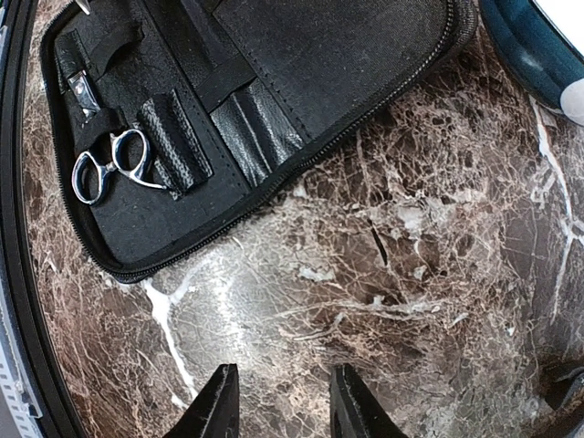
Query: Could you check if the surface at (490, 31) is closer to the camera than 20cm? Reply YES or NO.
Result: YES
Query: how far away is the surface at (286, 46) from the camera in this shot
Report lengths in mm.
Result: 121mm
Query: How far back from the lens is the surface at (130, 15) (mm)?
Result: 157mm
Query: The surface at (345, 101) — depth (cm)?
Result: 11.3cm
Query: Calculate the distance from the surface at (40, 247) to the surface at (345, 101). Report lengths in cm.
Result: 21.5cm
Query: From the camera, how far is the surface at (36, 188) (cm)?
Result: 17.7cm
